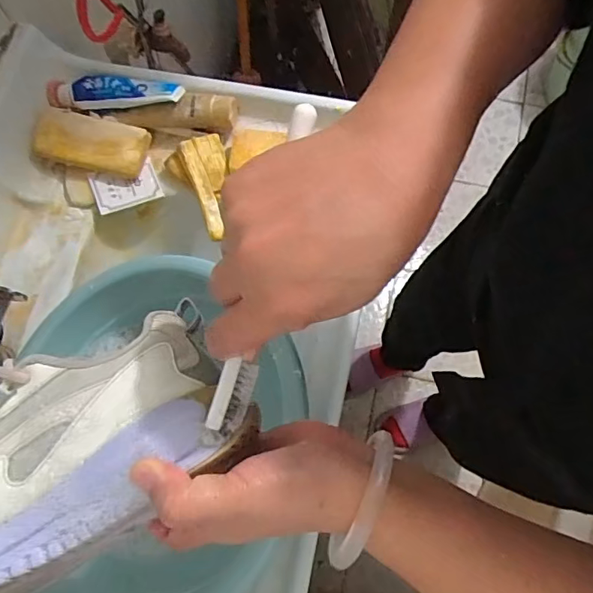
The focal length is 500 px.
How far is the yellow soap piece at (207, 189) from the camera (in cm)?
62.0
